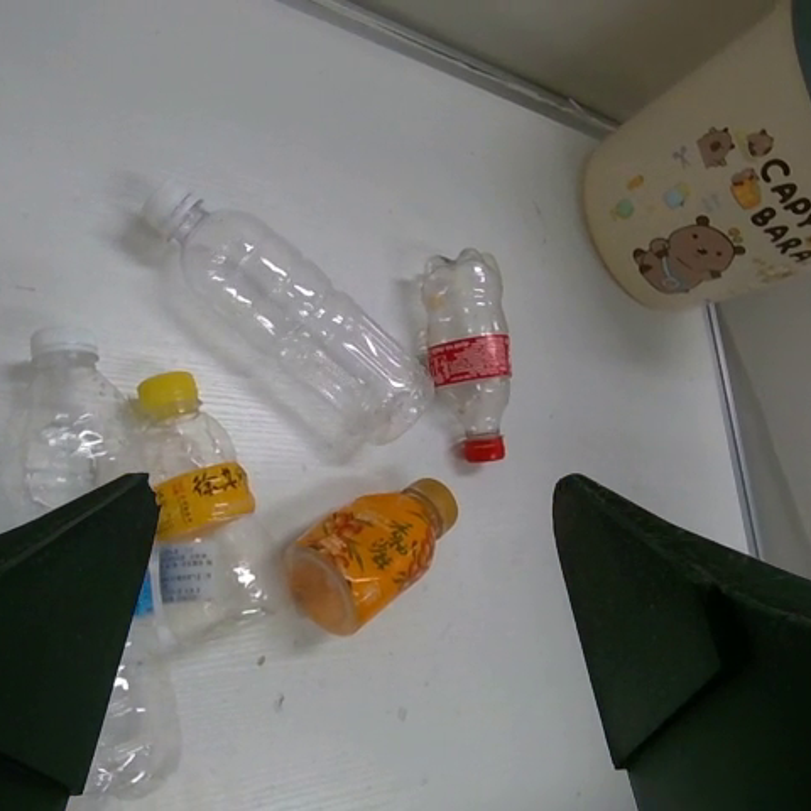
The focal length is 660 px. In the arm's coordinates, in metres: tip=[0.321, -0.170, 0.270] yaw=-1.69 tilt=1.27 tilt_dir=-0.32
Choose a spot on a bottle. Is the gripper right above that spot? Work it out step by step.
Bottle: pixel (357, 561)
Going straight down, the gripper lands at: (109, 572)
Offset right in the picture ≈ 0.123 m
Offset up in the picture ≈ 0.007 m
Picture right, in the arm's axes = (cos(yaw), sin(yaw)) = (cos(-1.69), sin(-1.69)) = (-0.119, -0.993)
Picture up, in the arm's axes = (-sin(yaw), cos(yaw)) = (0.993, -0.119)
Move = offset right * picture right + offset up * picture up = 0.123 * (-0.119, -0.993) + 0.007 * (0.993, -0.119) = (-0.008, -0.123) m
Goal = tip + move = (0.321, -0.170) + (-0.008, -0.123) = (0.313, -0.293) m
Length of the move = sqrt((-0.008)^2 + (-0.123)^2) = 0.123 m
Lined up (within 0.02 m)? 0.123 >= 0.02, so no
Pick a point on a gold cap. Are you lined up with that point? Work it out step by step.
Gold cap: pixel (164, 396)
Going straight down, the gripper lands at: (109, 572)
Offset right in the picture ≈ 0.012 m
Offset up in the picture ≈ 0.093 m
Picture right, in the arm's axes = (cos(yaw), sin(yaw)) = (cos(-1.69), sin(-1.69)) = (-0.119, -0.993)
Picture up, in the arm's axes = (-sin(yaw), cos(yaw)) = (0.993, -0.119)
Move = offset right * picture right + offset up * picture up = 0.012 * (-0.119, -0.993) + 0.093 * (0.993, -0.119) = (0.091, -0.023) m
Goal = tip + move = (0.321, -0.170) + (0.091, -0.023) = (0.412, -0.193) m
Length of the move = sqrt(0.091^2 + (-0.023)^2) = 0.094 m
Lined up (within 0.02 m)? 0.094 >= 0.02, so no
